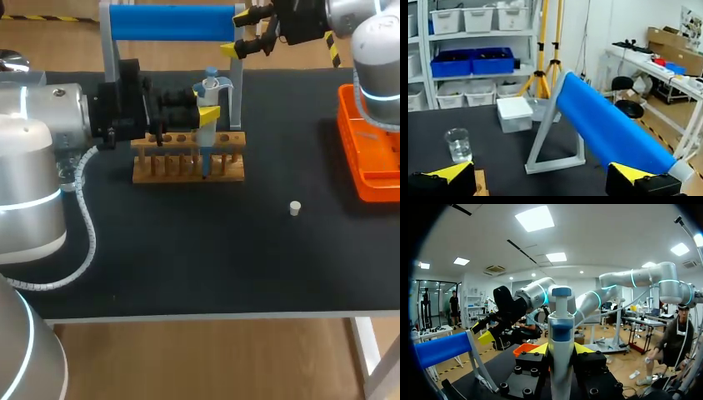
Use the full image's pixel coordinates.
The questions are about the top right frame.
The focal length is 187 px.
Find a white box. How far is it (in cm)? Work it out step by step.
Pixel: (514, 115)
Endpoints: (499, 116), (532, 110)
Apparent size = √((532 - 499)² + (116 - 110)²) = 34 px
Real size ≈ 11.1 cm
Distance from the camera = focal length × real size / apparent size = 187 × 11.1 / 34 = 61.0 cm
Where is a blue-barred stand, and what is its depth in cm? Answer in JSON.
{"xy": [609, 126], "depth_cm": 22.5}
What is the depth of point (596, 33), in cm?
257.0
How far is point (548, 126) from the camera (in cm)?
40.4
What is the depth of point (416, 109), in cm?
173.2
